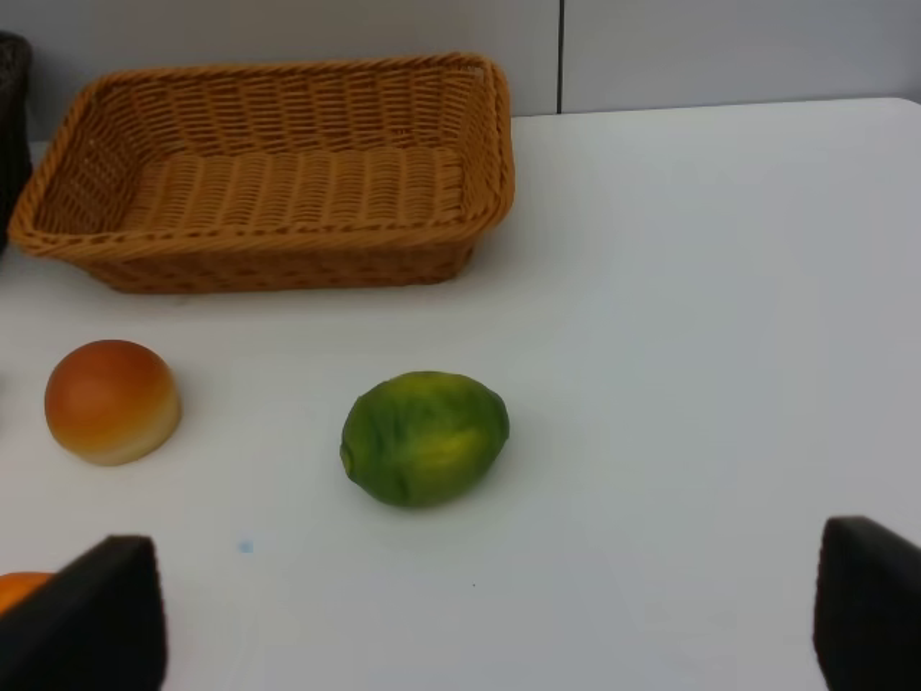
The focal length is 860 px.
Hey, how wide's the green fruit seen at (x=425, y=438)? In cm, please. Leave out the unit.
7.9
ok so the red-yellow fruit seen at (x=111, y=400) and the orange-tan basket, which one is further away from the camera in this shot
orange-tan basket
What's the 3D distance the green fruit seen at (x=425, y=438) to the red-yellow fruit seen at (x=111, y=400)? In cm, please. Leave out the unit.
16.4
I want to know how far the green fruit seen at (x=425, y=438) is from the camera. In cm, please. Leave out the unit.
39.8
